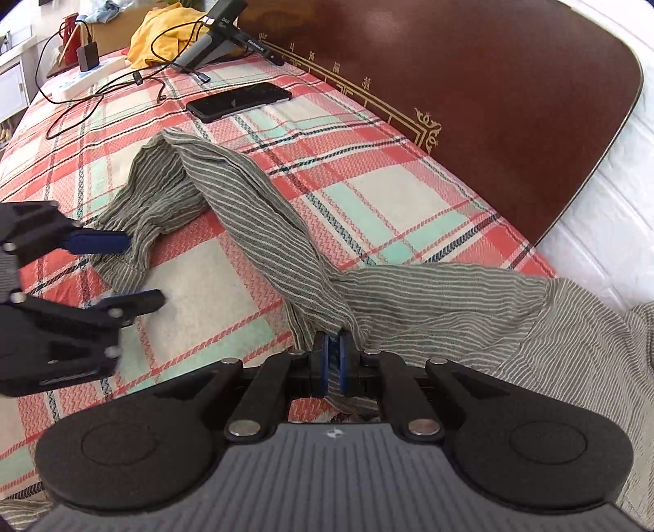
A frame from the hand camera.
Is the surface at (184, 63) nearer the camera than the surface at (437, 169), or is it the reverse?

surface at (437, 169)

Which one is closer up, the surface at (165, 375) or the surface at (388, 17)?

surface at (165, 375)

Checking: how far is the surface at (548, 265) from my camera right now? Answer in centimeters. Just the number.

26.6

depth from camera for the surface at (445, 132)
Answer in centimeters. Just the number.

32.8

Give me the range from the camera to the surface at (197, 176). Answer in centimeters. Just the number.

17.2

Please determine how far apart the surface at (184, 63) and the surface at (445, 132) are. Answer in centimeters. Just the number.

48.2

